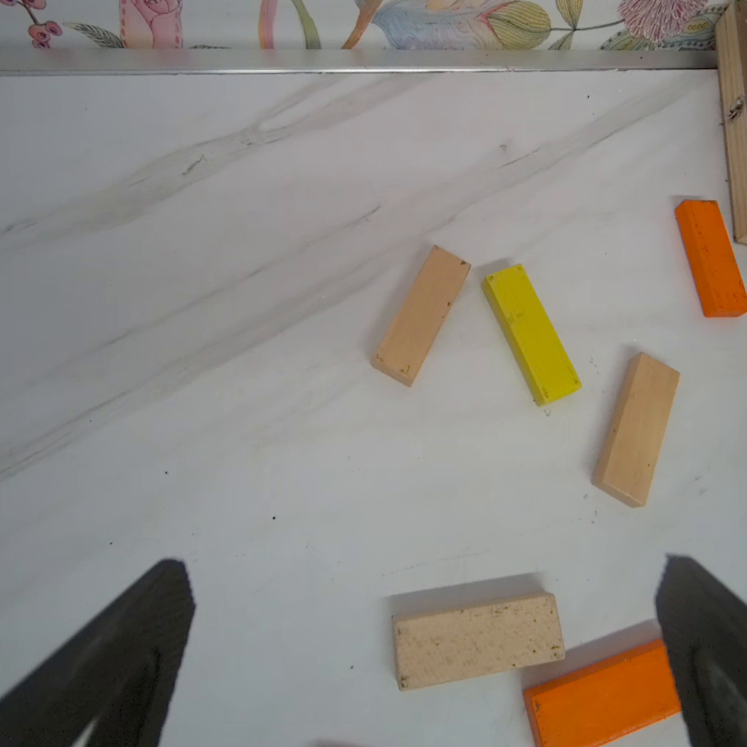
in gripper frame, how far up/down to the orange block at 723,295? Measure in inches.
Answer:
The up/down move of the end effector in its own frame that lines it up with the orange block at 723,295 is 2.5 in down.
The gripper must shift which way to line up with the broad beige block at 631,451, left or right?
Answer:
The side of the gripper that the broad beige block at 631,451 is on is the right.
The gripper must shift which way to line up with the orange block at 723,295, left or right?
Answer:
The side of the gripper that the orange block at 723,295 is on is the right.
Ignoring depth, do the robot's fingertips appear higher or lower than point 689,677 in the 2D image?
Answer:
In the 2D image, the robot's fingertips appear higher than point 689,677.
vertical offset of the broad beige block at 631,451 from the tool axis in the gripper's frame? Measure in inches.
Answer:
For the arm to point straight at the broad beige block at 631,451, its up/down shift in the gripper frame is 4.8 in down.
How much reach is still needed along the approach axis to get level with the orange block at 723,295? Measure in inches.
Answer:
The orange block at 723,295 lies ahead of the gripper tips, along the gripper axis, by 10.2 in.
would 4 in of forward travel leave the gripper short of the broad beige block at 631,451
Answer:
Yes
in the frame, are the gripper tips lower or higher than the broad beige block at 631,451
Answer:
The gripper tips are lower in the frame.
